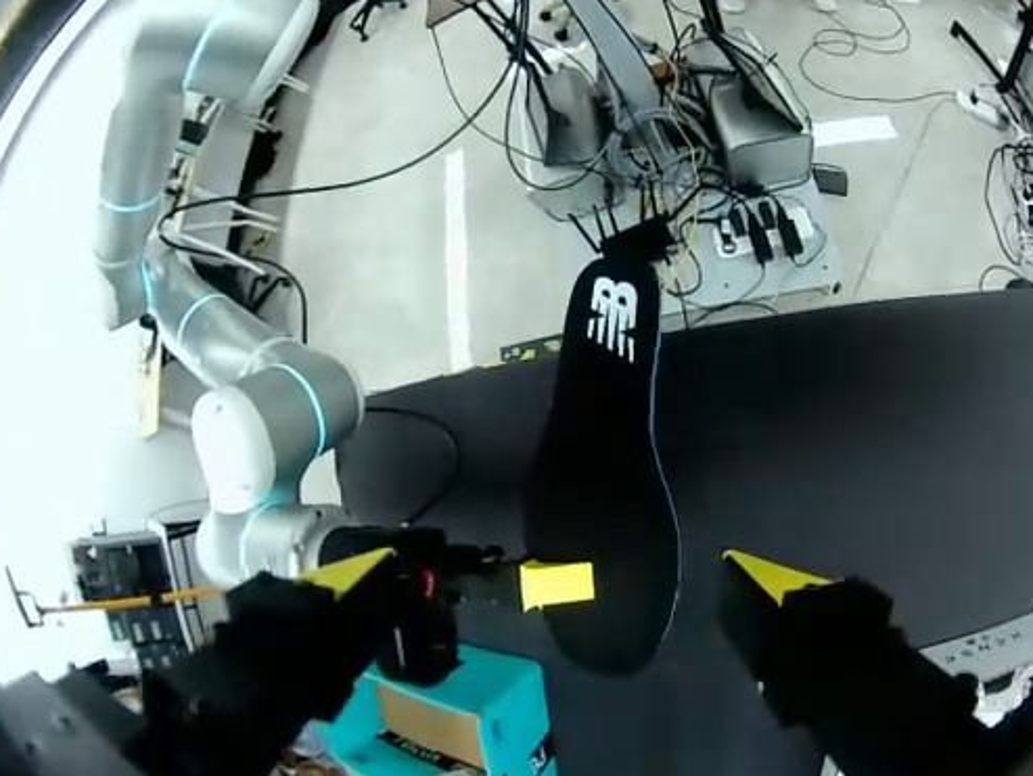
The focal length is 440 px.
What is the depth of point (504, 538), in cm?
57.4
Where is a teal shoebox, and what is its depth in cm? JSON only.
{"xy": [481, 722], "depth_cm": 40.2}
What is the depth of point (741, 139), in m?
0.83
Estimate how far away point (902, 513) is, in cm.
35.6
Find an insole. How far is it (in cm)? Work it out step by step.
Position in the image: (597, 496)
Edge pixels: (533, 472), (658, 462)
Apparent span = √((658 − 533)² + (472 − 462)²) = 125 px
Physical span ≈ 7.3 cm
Distance = focal length × physical span ÷ apparent span = 440 × 7.3 ÷ 125 = 25.7 cm
